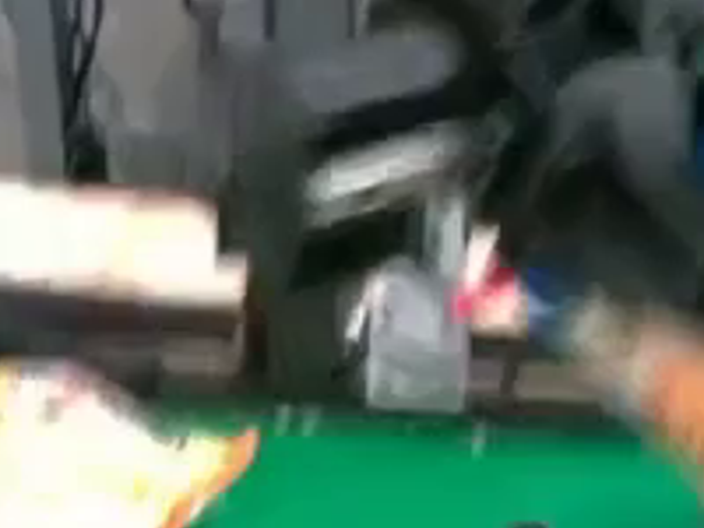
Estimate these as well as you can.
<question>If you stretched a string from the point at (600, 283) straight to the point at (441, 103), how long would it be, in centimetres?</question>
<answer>~6.0cm</answer>
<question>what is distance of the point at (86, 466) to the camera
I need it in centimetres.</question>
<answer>~49.4cm</answer>
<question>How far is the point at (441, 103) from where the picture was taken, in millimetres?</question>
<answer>~215mm</answer>
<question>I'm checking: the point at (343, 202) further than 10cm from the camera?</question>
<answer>Yes</answer>
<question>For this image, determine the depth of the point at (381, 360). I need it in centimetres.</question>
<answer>~57.8cm</answer>
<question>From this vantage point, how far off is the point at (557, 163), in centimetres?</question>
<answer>~22.6cm</answer>
